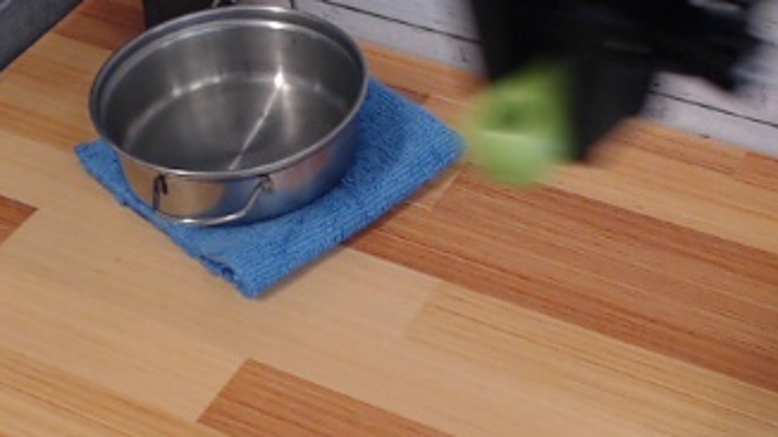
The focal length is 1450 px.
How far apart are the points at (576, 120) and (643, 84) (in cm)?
2.0
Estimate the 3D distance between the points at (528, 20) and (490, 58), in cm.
1.4
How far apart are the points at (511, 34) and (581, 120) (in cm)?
2.7
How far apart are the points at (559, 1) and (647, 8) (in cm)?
4.6
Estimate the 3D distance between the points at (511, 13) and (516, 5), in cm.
0.2
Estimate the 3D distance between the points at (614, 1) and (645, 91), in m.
0.05
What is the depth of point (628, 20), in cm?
31.1
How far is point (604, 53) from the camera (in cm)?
31.8
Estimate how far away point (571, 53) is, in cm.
32.8
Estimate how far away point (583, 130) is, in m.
0.35
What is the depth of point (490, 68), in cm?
36.0
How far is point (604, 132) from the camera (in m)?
0.34
